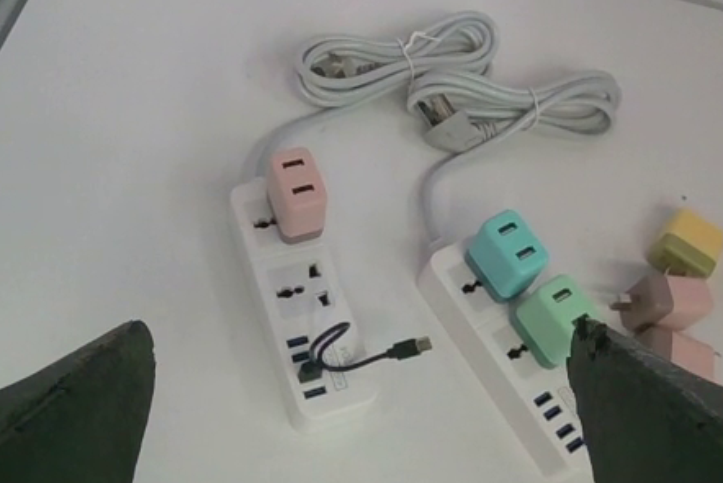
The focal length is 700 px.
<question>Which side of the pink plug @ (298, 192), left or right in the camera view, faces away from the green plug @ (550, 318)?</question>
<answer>left</answer>
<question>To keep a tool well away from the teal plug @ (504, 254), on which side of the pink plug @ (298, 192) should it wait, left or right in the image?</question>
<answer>left</answer>
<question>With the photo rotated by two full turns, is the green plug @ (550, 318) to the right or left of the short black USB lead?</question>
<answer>right</answer>
